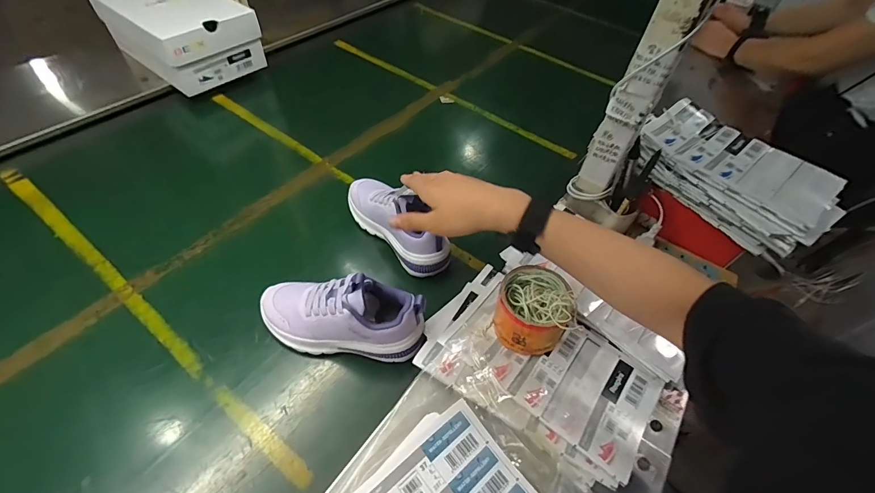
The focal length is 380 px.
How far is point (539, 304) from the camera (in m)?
0.42
